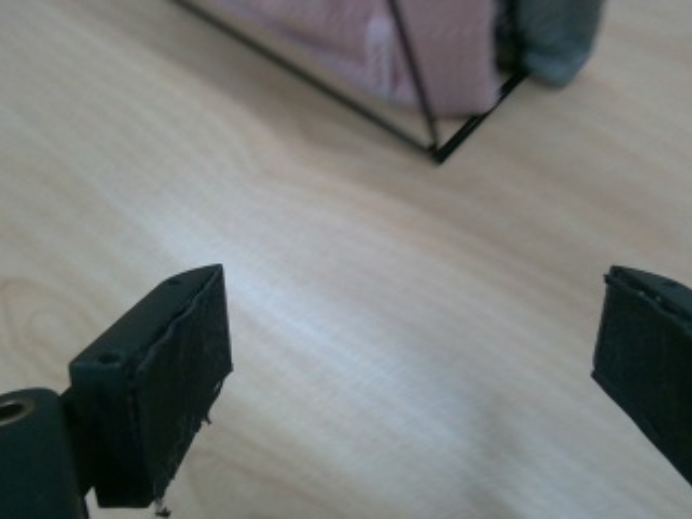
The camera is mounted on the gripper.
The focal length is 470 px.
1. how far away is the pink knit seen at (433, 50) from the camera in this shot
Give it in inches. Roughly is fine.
7 inches.
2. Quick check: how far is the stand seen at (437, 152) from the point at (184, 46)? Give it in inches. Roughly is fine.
5 inches.
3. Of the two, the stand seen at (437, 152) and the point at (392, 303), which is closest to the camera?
The point at (392, 303).
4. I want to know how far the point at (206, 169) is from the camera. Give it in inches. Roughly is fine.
8 inches.
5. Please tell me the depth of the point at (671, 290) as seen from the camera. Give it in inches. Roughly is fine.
3 inches.
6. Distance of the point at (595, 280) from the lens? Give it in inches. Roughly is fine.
6 inches.
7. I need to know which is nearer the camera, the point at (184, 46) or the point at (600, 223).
The point at (600, 223).
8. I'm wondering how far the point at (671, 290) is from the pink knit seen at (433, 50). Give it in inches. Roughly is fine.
5 inches.
